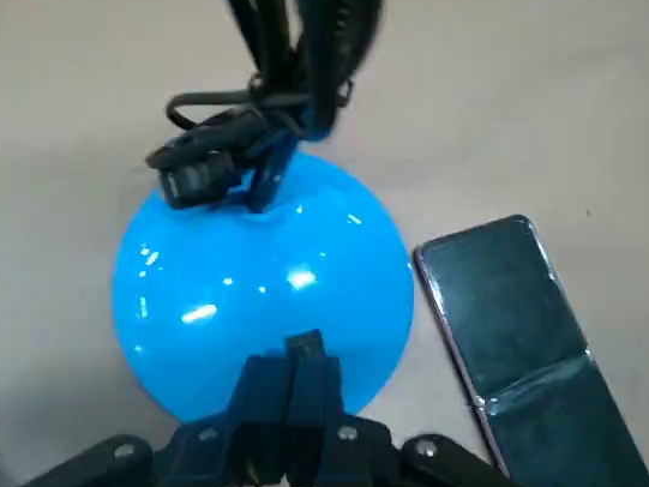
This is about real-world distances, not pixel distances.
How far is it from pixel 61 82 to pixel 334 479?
0.756 ft

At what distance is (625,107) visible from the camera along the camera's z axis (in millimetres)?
313

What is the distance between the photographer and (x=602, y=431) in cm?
23.3

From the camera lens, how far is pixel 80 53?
0.233 m

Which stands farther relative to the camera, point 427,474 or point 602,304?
point 602,304

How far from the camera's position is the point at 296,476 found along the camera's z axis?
0.358 ft

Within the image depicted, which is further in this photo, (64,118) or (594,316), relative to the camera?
(594,316)

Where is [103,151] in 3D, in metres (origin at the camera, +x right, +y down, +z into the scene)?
(-0.106, -0.044, 0.221)

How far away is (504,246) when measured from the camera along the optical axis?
0.829ft

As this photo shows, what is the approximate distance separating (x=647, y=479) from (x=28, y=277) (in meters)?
0.308

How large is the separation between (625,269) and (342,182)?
0.180 m

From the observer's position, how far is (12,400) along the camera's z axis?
0.185m

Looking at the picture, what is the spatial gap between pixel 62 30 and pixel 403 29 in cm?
19.3

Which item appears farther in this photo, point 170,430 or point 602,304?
point 602,304

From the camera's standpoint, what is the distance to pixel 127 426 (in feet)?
0.629

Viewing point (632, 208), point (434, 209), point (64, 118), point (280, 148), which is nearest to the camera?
point (280, 148)

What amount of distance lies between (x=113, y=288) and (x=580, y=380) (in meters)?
0.232

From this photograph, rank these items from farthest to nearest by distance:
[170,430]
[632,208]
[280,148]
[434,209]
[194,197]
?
[632,208] → [434,209] → [170,430] → [194,197] → [280,148]

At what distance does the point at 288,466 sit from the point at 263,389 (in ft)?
0.065

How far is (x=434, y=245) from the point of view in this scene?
0.801 ft

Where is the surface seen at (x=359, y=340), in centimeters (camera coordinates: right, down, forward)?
(1.6, 4.5, 21.8)

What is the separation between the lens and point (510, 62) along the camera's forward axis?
30.0 cm

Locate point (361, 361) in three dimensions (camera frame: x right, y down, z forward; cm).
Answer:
(1.7, 5.4, 21.4)
